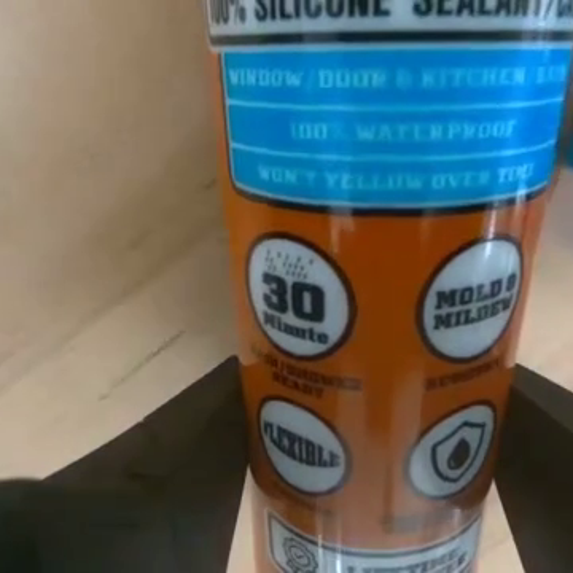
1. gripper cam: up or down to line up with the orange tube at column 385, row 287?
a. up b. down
a
